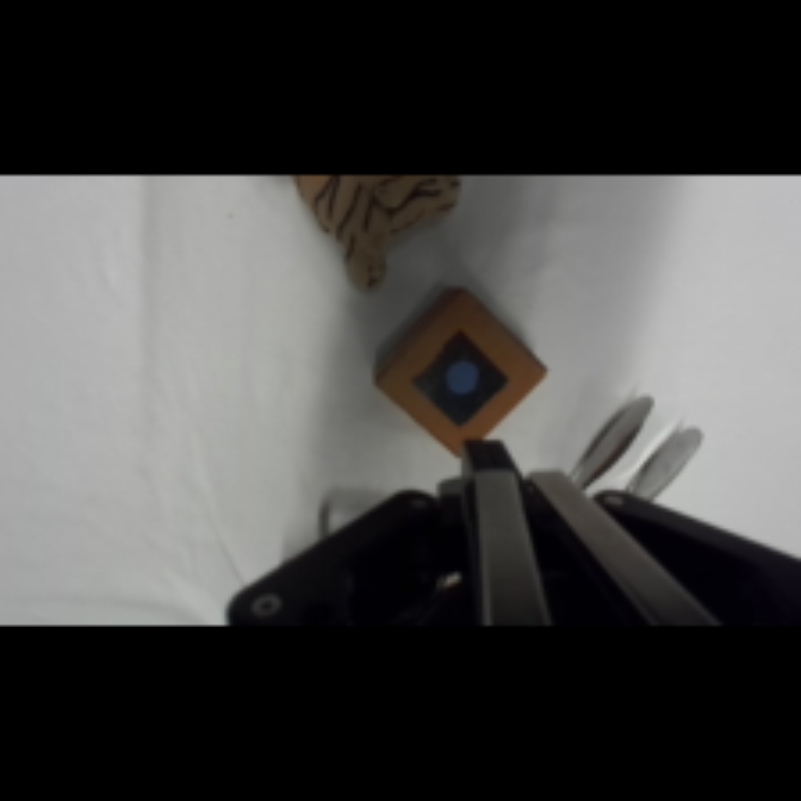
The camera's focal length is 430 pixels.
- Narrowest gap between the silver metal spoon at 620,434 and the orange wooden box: 10 cm
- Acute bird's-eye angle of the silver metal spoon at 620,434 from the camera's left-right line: 57°
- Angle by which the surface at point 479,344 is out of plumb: 89°
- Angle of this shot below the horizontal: 75°
